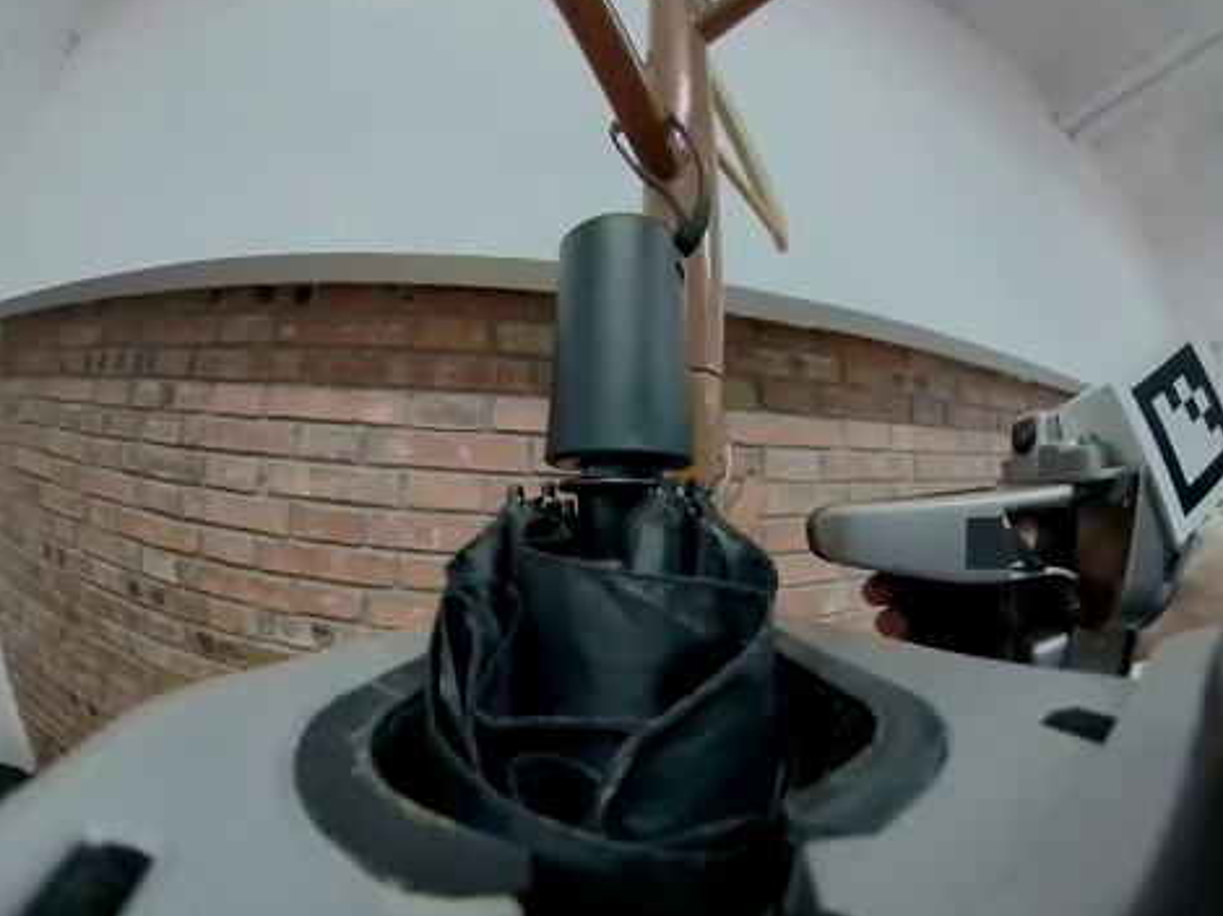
Operator: Check which of the dark cylindrical handle and the strap is farther from the camera.
A. the dark cylindrical handle
B. the strap
Robot: B.
Operator: How wide do my fingers need to spread to hold the dark cylindrical handle?
A. 12.7 centimetres
B. 3.3 centimetres
C. 6.5 centimetres
Robot: B.
Operator: I'm wondering how far the dark cylindrical handle at (623, 344) is from the strap at (680, 188).
A. 4.2 centimetres
B. 8.8 centimetres
C. 2.0 centimetres
Robot: B.
